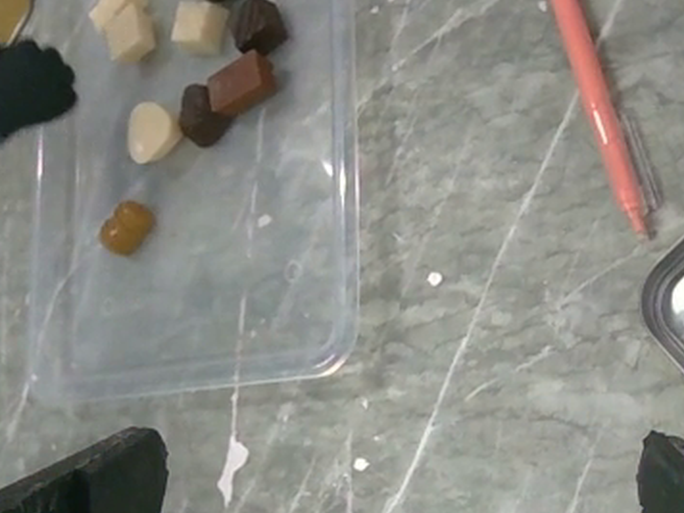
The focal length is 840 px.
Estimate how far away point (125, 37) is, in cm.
49.0
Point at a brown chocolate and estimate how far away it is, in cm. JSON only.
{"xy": [244, 81], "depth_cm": 43.4}
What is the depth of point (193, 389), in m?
0.459
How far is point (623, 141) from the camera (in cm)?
34.2
